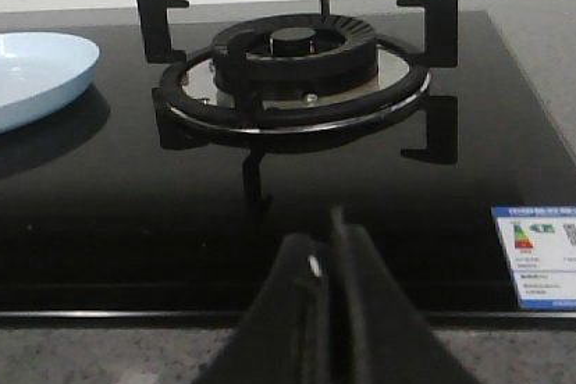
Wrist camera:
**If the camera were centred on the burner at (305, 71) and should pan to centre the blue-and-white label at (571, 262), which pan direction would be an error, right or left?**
left

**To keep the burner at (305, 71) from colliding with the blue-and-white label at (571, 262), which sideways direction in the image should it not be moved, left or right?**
right

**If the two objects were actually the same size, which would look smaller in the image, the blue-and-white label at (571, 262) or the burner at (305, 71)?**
the burner

